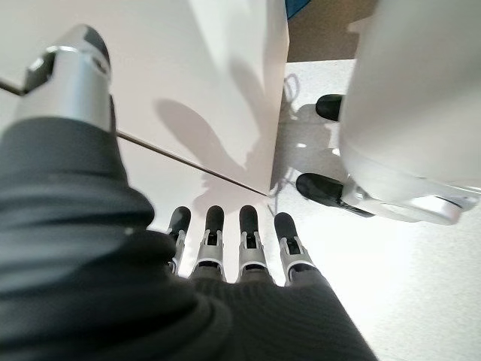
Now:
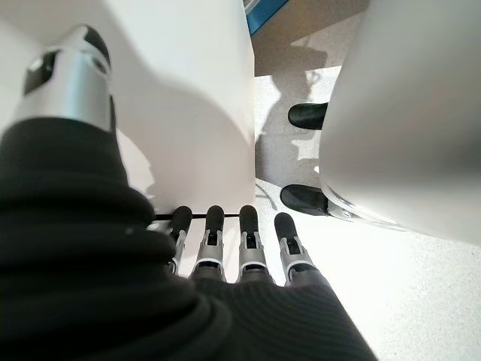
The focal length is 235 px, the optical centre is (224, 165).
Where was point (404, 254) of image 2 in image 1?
[414, 257]
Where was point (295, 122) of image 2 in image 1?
[322, 113]
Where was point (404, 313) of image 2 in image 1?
[403, 312]
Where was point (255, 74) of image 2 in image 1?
[288, 60]
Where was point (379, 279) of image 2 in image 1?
[383, 276]
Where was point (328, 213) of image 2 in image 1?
[341, 204]
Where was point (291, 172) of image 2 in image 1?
[310, 161]
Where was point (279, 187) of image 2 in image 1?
[296, 175]
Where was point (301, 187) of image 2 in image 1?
[317, 177]
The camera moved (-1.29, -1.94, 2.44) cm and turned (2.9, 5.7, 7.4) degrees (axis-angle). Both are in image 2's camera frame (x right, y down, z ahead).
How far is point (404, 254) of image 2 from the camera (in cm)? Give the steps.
Match in image 1: (414, 257)
Lens distortion: too large to triangulate
Estimated depth ≈ 51.4 cm
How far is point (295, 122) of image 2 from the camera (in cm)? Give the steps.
Match in image 1: (322, 113)
Lens distortion: small
Without the rotation = (322, 113) rotated by (-2.9, -5.7, -7.4) degrees = (288, 117)
Shift in x = 288 - 295 = -7 px, too small to triangulate
Estimated depth ≈ 59.2 cm
